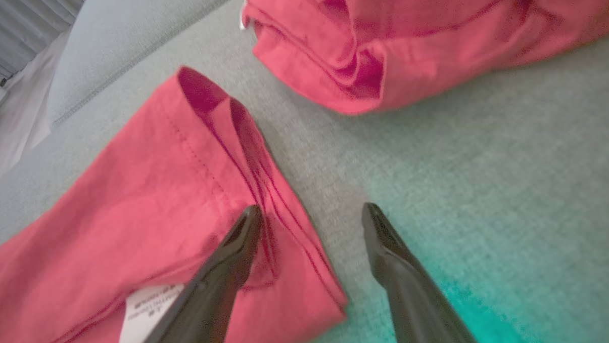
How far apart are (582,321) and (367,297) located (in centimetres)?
6.4

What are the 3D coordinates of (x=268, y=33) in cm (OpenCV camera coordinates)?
(-1.8, -6.7, 12.7)

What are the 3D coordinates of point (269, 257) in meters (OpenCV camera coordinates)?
(-0.014, 0.034, 0.096)

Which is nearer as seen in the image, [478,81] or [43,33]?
[478,81]

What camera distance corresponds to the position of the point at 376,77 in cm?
9.6

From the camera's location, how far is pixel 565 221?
0.08m

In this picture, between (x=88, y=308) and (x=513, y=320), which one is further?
(x=88, y=308)

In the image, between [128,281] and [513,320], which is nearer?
[513,320]

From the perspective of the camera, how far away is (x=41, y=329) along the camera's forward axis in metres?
0.10

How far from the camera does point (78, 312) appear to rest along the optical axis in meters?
0.10

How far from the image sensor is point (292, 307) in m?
0.09

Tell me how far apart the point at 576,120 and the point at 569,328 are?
7.5 centimetres

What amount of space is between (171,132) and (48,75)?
9.178 feet

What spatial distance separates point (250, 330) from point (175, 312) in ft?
0.12

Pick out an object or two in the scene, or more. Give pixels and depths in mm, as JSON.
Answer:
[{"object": "hem", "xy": [225, 156], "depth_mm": 114}]

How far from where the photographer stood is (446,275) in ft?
0.26

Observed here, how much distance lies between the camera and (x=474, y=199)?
0.291 feet

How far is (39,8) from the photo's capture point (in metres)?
2.43
